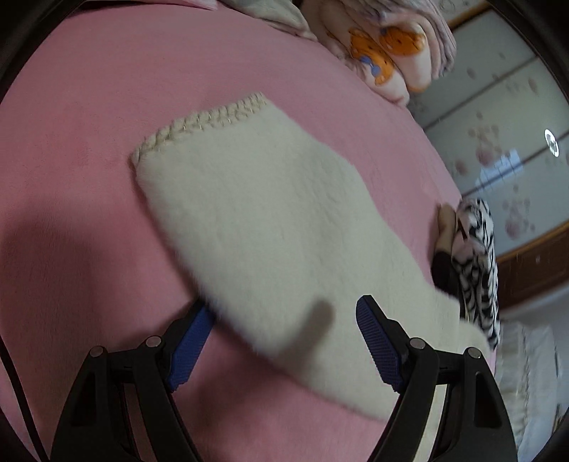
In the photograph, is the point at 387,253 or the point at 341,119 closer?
the point at 387,253

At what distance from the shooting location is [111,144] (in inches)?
3.57

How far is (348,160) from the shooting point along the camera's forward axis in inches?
9.05

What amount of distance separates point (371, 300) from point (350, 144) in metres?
0.218

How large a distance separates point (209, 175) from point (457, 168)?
213.7 centimetres

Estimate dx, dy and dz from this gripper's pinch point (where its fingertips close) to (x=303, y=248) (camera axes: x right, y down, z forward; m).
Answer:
(0.013, -0.030, 0.004)

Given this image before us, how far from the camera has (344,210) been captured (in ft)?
0.541

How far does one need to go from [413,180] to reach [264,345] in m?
0.449

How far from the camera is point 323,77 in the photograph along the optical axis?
0.321 m

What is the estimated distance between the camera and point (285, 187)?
0.143m

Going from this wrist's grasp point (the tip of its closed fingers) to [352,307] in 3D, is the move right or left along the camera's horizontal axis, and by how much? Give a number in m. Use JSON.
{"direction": "right", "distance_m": 0.048}

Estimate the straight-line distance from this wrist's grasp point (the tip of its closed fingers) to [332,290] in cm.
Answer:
3.2

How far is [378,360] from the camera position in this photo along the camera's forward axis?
8.0cm

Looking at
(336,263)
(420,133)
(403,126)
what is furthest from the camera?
(420,133)

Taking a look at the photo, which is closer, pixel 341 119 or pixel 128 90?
pixel 128 90

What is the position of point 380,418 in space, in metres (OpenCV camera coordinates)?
(0.078, 0.143, 0.121)

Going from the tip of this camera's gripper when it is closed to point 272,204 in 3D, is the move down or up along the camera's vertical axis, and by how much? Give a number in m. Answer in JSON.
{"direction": "up", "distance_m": 0.058}

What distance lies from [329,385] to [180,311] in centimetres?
9.5

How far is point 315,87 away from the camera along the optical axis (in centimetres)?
27.4

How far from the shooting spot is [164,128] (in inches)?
4.23

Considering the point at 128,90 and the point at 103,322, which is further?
the point at 128,90

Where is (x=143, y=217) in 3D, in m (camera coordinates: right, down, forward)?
(-0.070, -0.012, 0.093)

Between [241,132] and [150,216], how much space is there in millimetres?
86

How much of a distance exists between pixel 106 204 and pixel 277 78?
0.797 ft

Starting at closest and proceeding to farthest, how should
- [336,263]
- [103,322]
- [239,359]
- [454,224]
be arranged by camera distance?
[103,322] < [239,359] < [336,263] < [454,224]

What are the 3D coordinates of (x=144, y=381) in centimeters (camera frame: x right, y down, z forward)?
(-4.4, 4.4, 4.8)

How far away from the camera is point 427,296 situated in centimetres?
21.1
